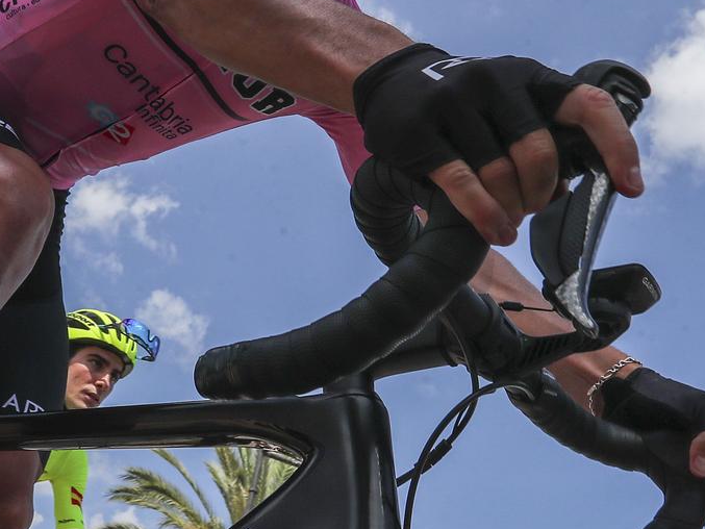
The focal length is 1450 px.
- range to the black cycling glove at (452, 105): 75.8 cm
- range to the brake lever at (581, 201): 73.0 cm
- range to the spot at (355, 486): 94.8 cm
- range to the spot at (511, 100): 74.9 cm
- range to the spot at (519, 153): 74.1 cm
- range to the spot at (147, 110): 138.2 cm
